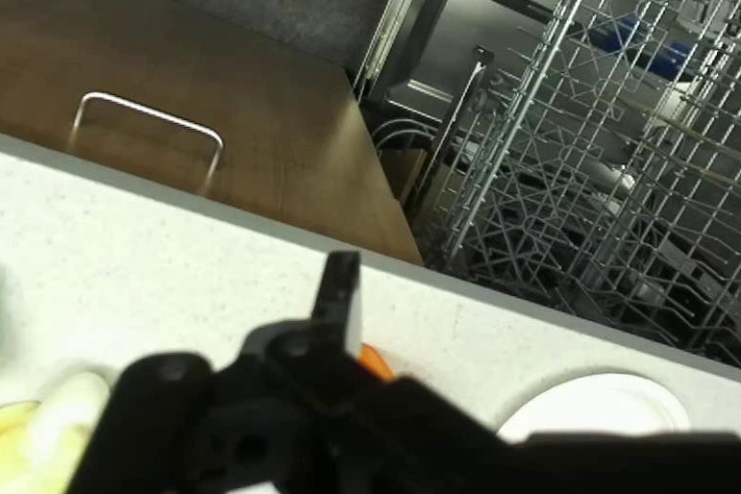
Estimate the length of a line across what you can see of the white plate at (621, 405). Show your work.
Physical span ≈ 13.3 cm
Edge pixels: (518, 410), (678, 400)
Span in the image = √((678 - 518)² + (410 - 400)²) = 160 px
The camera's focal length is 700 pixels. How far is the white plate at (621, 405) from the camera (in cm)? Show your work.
Depth = focal length × physical span / span in the image = 700 × 13.3 / 160 = 58.2 cm
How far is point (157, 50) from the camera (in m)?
0.827
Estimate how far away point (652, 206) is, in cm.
86.8
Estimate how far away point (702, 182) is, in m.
0.886
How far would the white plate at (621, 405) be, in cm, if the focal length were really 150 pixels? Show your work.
Depth = focal length × physical span / span in the image = 150 × 13.3 / 160 = 12.5 cm
